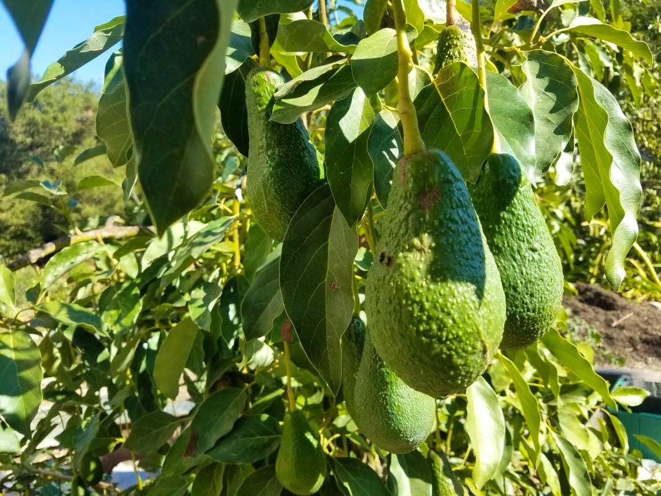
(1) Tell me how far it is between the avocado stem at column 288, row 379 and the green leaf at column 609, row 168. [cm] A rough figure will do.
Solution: 27
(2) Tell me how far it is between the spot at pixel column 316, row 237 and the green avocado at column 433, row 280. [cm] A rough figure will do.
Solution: 10
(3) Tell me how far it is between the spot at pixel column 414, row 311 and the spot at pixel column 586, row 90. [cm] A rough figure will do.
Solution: 19
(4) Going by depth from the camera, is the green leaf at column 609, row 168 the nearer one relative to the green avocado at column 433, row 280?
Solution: no
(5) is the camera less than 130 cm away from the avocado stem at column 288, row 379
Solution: yes
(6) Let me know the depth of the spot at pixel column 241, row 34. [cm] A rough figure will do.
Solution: 42
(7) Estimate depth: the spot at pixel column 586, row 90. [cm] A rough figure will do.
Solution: 46
